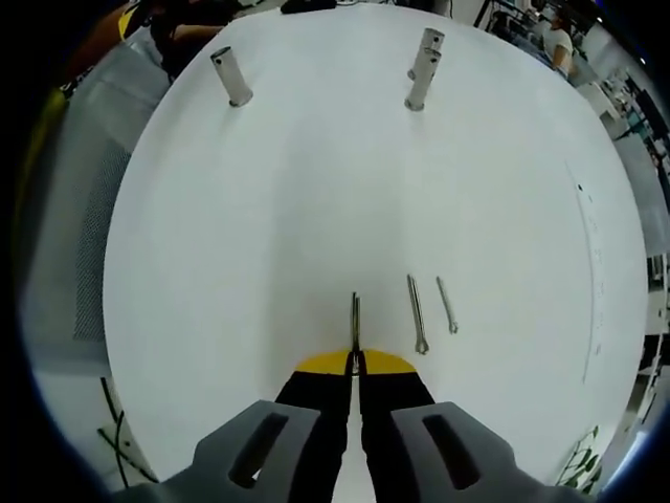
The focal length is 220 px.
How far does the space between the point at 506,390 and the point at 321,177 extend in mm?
222

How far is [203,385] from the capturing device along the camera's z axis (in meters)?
0.116

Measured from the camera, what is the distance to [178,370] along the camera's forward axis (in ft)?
0.383

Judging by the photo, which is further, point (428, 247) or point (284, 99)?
point (284, 99)

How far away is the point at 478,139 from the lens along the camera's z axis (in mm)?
160

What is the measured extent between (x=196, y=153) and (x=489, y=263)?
0.851ft

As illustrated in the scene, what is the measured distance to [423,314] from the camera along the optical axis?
0.131m

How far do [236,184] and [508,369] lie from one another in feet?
0.836

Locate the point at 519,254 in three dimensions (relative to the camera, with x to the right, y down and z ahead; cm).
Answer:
(14.0, 0.0, 14.1)

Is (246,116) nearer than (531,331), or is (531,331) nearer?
(531,331)

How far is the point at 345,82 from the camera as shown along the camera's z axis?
0.552 ft

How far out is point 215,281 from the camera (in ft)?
0.431

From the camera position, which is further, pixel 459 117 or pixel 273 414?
pixel 459 117

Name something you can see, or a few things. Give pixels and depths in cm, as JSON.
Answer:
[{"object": "thin cotter pin", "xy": [356, 324], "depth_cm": 12.9}]

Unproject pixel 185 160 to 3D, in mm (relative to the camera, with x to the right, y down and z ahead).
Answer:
(-148, -85, 149)

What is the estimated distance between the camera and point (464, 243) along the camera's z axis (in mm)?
141

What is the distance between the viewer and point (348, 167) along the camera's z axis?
14.9 centimetres
